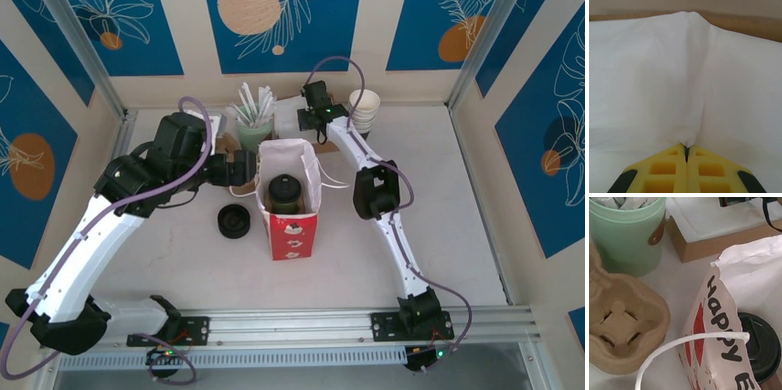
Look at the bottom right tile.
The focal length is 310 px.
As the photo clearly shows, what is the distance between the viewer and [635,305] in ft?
1.321

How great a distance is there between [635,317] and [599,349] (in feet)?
0.257

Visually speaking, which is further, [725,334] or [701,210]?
[701,210]

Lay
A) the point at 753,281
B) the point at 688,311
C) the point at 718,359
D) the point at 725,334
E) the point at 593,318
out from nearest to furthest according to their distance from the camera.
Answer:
the point at 725,334
the point at 718,359
the point at 753,281
the point at 593,318
the point at 688,311

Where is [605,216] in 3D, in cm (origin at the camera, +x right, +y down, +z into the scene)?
(-9.1, -8.8, 37.2)

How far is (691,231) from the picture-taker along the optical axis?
1.610 feet

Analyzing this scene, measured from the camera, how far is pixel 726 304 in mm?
212

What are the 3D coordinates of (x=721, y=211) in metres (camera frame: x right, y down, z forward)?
(0.061, -0.138, 0.520)

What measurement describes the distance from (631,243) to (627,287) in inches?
2.41

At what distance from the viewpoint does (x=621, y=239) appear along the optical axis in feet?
1.337

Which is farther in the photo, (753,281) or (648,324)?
(648,324)

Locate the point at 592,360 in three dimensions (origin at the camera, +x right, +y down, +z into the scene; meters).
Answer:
(-0.111, 0.081, 0.375)

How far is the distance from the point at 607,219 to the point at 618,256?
0.076 meters

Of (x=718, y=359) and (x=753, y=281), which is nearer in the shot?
(x=718, y=359)

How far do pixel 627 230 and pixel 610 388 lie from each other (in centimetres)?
21.0

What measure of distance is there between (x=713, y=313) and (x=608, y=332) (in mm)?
214

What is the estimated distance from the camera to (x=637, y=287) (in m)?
0.394

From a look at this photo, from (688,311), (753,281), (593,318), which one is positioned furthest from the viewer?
(688,311)

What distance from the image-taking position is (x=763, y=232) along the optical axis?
53.3 cm

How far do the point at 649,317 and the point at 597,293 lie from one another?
70mm

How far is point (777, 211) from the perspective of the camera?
1.758 ft

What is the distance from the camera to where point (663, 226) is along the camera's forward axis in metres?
0.447

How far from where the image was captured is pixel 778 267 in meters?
0.294
